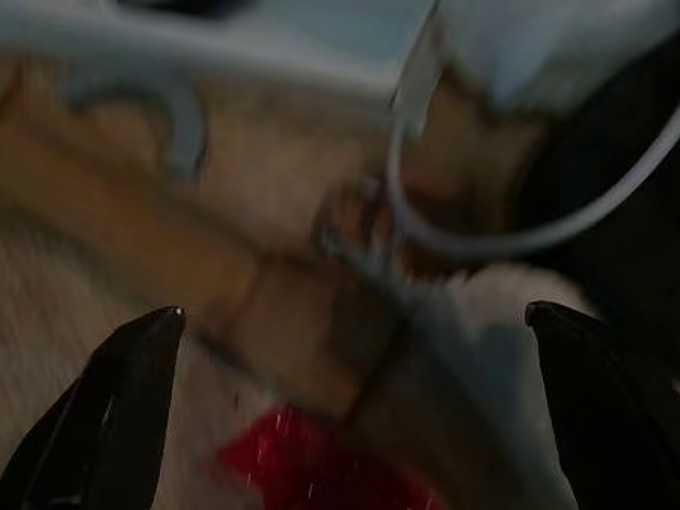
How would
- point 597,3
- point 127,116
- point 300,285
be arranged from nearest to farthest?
point 597,3 → point 300,285 → point 127,116

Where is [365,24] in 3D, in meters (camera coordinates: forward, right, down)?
(0.163, 0.007, -0.062)

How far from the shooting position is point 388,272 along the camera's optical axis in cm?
14.5

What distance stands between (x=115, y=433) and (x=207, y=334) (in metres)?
0.073

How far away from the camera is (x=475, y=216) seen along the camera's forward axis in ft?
0.504

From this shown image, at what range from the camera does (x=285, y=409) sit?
0.138 m

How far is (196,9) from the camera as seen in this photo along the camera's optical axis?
6.84 inches

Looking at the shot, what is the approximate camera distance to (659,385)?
3.20 inches

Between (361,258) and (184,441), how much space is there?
2.30 inches

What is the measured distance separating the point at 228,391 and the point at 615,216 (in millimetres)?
92

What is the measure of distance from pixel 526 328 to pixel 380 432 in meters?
0.039

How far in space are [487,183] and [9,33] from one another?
6.19 inches

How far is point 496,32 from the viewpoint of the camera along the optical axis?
0.133 meters

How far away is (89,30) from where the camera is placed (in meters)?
0.173

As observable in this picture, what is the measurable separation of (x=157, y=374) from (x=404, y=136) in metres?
0.095

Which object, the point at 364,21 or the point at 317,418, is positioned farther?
the point at 364,21

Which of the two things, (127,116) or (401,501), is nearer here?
(401,501)

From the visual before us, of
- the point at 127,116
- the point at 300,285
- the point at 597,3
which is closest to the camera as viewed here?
the point at 597,3

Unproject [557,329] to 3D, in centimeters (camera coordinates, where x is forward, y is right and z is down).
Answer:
(10.1, 3.5, 1.2)

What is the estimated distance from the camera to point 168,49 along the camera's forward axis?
170mm

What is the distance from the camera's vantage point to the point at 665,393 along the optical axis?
0.080 meters

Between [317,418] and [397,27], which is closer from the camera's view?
[317,418]

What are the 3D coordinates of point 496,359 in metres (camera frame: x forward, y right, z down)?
(0.122, 0.030, 0.020)
